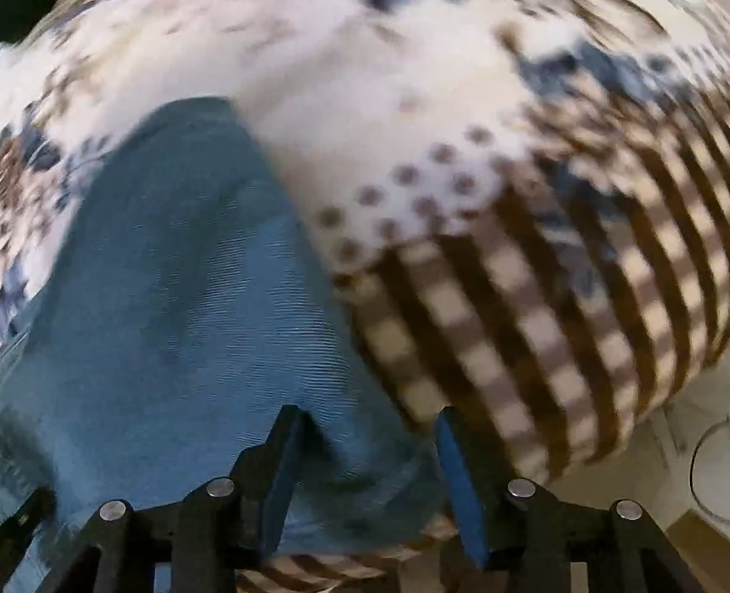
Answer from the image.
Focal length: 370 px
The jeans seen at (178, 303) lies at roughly 12 centimetres from the camera.
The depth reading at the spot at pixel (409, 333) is 12 centimetres.
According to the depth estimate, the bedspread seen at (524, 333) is 12 centimetres from the camera.
